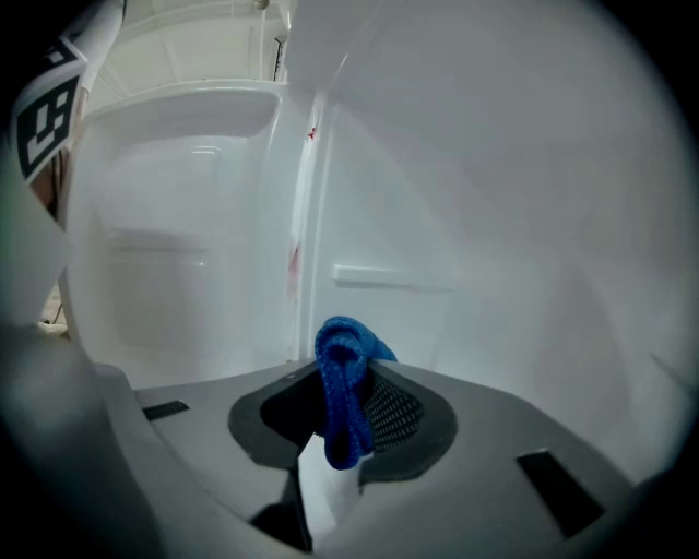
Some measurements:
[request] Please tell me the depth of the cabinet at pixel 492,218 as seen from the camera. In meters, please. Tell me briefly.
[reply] Depth: 0.126 m.
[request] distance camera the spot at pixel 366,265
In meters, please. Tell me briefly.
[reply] 0.131 m, roughly.
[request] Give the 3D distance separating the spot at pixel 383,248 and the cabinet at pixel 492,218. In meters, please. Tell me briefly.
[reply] approx 0.115 m
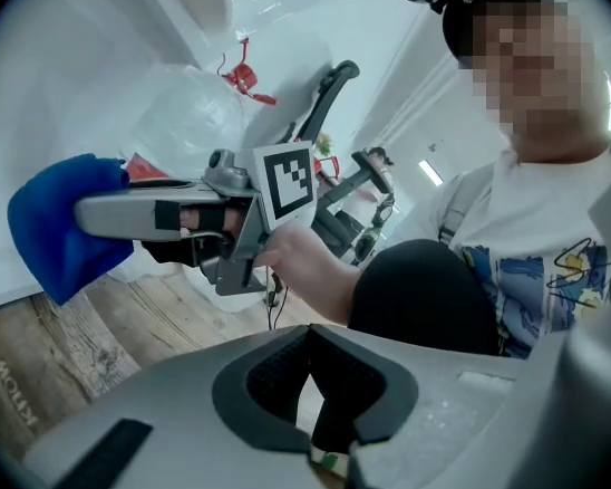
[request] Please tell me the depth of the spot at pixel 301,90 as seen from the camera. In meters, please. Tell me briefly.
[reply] Depth: 0.712 m.
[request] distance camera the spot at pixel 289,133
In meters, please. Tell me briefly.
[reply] 0.735 m, roughly.
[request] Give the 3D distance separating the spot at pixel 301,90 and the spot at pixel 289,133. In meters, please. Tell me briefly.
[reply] approx 0.286 m
